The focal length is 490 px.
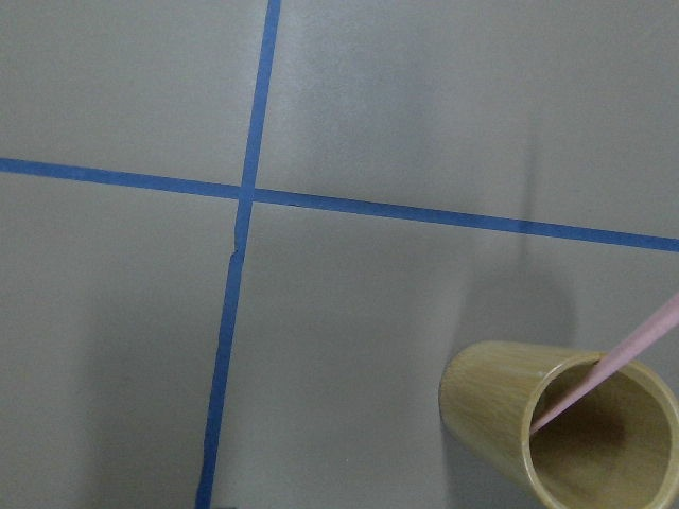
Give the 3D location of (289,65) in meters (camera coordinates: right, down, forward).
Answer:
(-0.039, -0.143, 0.374)

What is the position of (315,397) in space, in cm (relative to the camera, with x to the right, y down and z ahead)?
(-1.8, 10.2, 34.5)

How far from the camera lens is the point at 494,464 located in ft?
0.865

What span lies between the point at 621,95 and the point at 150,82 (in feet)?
1.203

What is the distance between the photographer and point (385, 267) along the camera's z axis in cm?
36.0

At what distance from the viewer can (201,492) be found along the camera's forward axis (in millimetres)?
332

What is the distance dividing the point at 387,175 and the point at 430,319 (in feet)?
0.367

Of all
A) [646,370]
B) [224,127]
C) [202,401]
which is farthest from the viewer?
[224,127]

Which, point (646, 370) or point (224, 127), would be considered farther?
point (224, 127)

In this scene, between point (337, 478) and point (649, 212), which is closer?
point (337, 478)

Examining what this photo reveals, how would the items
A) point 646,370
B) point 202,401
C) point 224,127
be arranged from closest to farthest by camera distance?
1. point 646,370
2. point 202,401
3. point 224,127

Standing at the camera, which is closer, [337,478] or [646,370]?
[646,370]

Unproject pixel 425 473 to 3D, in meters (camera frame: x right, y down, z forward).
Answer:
(0.060, 0.155, 0.345)

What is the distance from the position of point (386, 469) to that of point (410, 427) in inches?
1.28

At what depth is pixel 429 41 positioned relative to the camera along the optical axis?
0.385 meters

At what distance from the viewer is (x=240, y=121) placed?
36.5 centimetres

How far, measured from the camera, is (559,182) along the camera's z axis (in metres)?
0.379

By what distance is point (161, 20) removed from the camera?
37.0 centimetres

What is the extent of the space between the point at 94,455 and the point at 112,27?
308 mm

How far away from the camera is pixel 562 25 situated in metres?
0.395

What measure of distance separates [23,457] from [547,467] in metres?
0.337

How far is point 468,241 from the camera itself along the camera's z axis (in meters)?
0.368

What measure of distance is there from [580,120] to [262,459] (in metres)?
0.350
